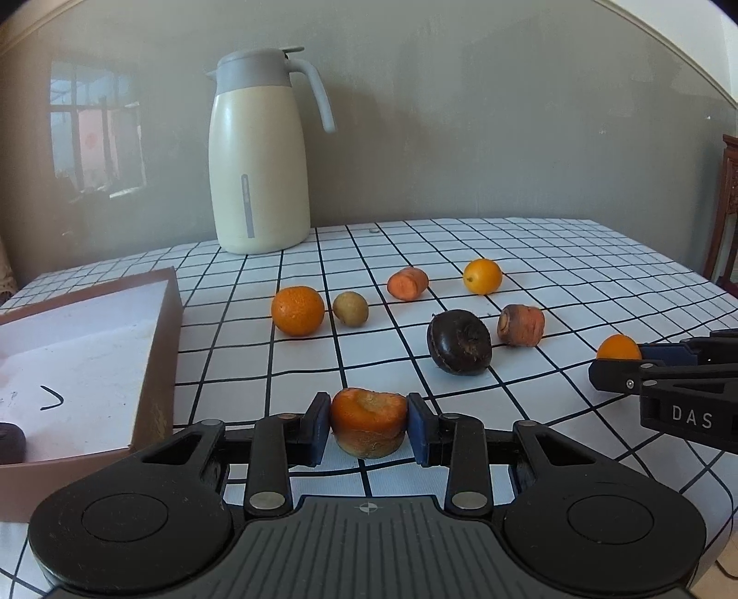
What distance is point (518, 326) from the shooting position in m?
0.22

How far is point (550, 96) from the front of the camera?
0.49 m

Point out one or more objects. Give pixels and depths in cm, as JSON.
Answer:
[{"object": "cream thermos jug", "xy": [258, 156], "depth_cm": 36.1}, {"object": "checked tablecloth", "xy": [576, 258], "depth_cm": 39.7}, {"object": "dark round fruit", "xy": [459, 341], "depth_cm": 19.7}, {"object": "yellow-orange round fruit", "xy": [482, 276], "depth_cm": 29.0}, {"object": "carrot stub", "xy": [367, 420], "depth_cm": 12.9}, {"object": "brown box", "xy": [159, 350], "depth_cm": 17.6}]

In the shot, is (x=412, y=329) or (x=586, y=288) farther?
(x=586, y=288)

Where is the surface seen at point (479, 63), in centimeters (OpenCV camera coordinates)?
(18.9, -43.7, 44.9)

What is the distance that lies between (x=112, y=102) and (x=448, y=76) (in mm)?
567

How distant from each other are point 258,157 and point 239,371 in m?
0.27

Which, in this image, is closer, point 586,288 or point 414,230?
point 586,288

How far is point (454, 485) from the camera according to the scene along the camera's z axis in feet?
0.22

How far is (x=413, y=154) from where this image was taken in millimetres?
515

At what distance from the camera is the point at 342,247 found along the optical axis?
428mm

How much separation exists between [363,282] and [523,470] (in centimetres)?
27.3

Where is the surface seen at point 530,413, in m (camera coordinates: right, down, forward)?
(0.092, 0.054, 0.175)

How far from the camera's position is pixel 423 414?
114 millimetres

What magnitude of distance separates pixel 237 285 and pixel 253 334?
0.11 m

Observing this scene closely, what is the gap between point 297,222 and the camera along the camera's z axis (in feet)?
1.41

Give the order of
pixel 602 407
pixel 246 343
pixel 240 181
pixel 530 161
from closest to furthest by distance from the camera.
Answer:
1. pixel 602 407
2. pixel 246 343
3. pixel 240 181
4. pixel 530 161

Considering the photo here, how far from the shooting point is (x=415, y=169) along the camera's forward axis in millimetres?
527
